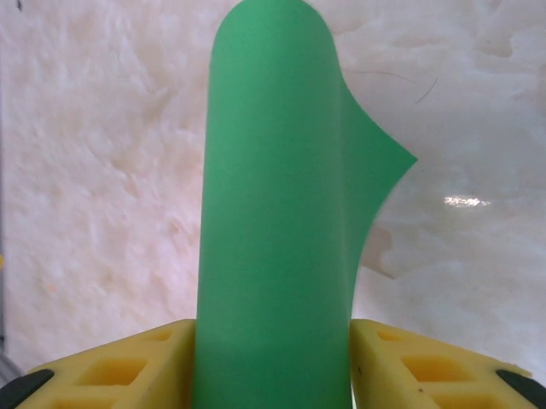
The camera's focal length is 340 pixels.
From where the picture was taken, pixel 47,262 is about 0.390 m away.
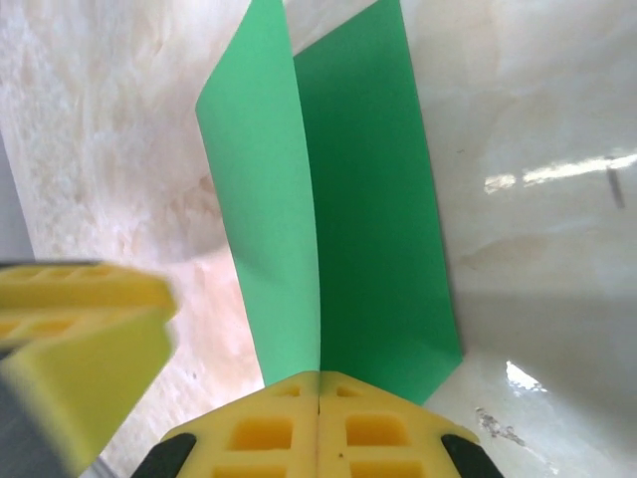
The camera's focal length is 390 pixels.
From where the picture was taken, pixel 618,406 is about 0.081 m away.
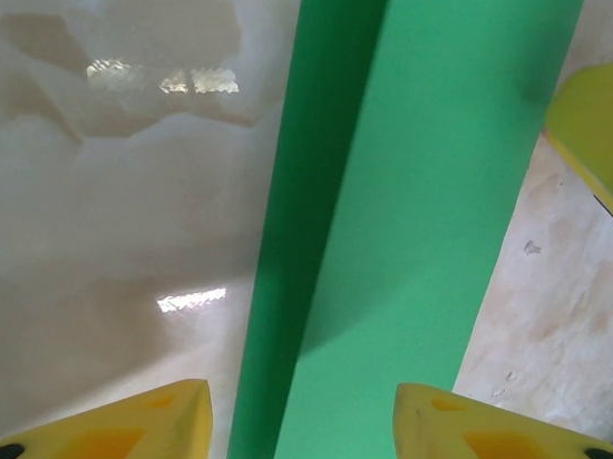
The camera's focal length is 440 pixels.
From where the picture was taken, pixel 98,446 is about 0.070 m away.
